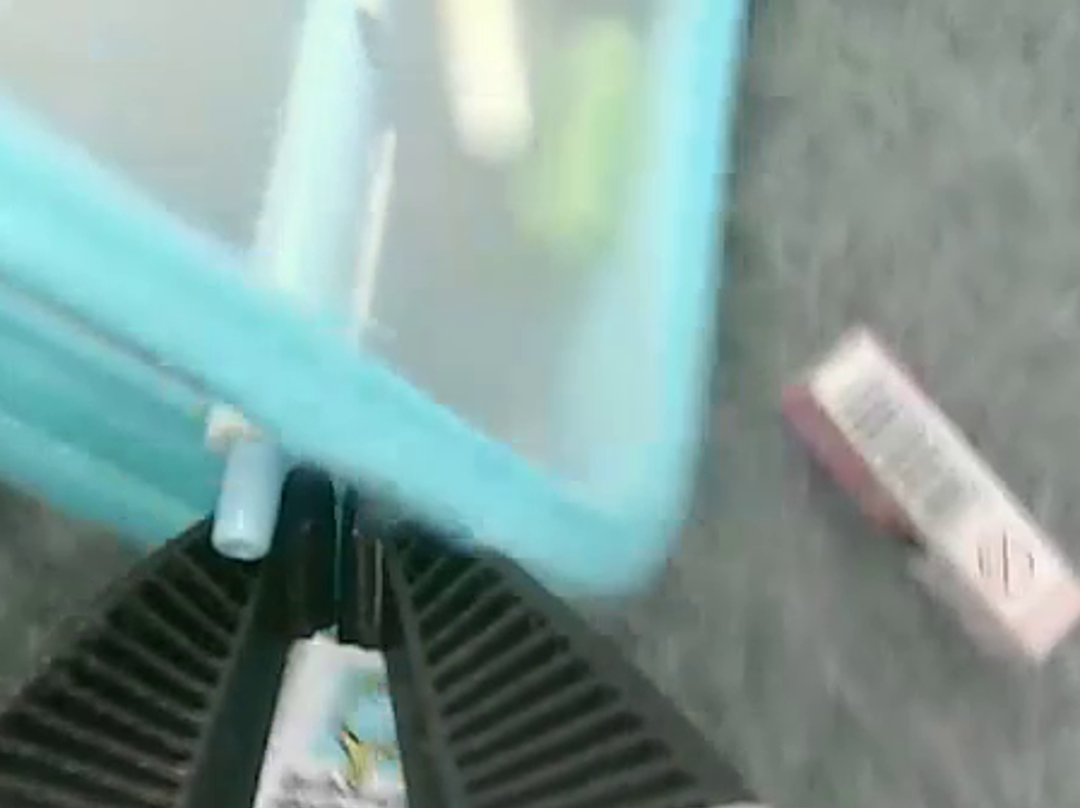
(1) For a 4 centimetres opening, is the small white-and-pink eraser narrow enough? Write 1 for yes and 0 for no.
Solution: 1
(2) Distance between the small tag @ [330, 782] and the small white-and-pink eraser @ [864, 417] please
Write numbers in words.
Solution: eleven centimetres
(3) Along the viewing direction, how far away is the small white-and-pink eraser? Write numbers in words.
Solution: twenty centimetres
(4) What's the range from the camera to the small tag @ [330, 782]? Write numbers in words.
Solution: seventeen centimetres
